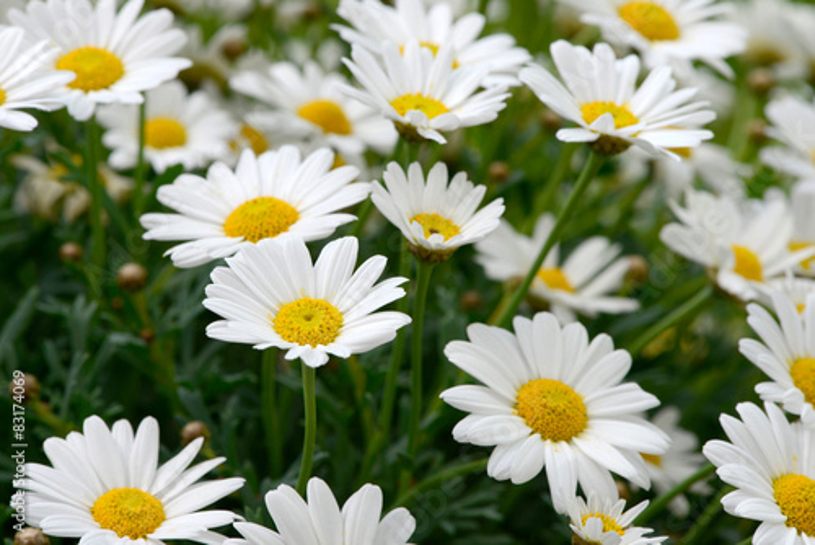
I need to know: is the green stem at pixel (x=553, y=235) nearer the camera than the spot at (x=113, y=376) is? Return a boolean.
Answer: True
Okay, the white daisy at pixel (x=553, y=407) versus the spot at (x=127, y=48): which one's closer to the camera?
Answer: The white daisy at pixel (x=553, y=407).
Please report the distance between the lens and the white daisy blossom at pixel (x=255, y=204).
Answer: Its depth is about 26.8 centimeters.
